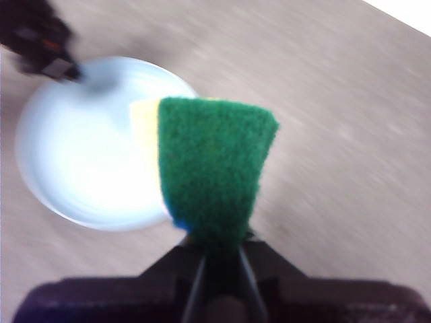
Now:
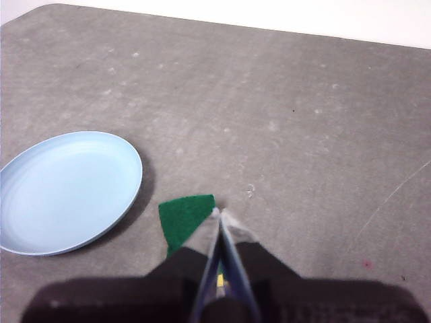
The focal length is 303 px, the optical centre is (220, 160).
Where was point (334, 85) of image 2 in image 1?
[416, 99]
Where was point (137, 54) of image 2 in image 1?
out of view
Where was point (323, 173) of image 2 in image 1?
[385, 204]
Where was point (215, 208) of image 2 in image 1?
moved
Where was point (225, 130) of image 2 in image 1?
[294, 119]
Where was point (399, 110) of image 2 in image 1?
out of view
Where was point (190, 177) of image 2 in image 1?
hidden
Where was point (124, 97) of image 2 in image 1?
[188, 37]
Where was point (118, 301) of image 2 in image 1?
on the gripper
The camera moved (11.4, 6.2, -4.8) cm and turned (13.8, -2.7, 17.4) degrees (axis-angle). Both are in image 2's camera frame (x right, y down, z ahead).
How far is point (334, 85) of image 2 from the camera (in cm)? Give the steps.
Same point in image 1: (416, 99)
Lens distortion: small
Without the rotation = (416, 99) rotated by (-13.8, 2.7, -17.4) degrees = (412, 114)
Disparity in x = 412 − 334 = 78 px
Pixels from centre = 412 − 220 = 192 px
Depth = (focal length × move right − pixels from centre × move ahead) ÷ disparity = (303 × 11.4 − 192 × (-4.8)) ÷ 78 = (3454.2 − (-921.6)) ÷ 78 = 4375.8 ÷ 78 = 56.1 cm
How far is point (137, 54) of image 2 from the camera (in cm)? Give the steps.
Same point in image 1: out of view, so can't triangulate
Depth ≈ 67.6 cm
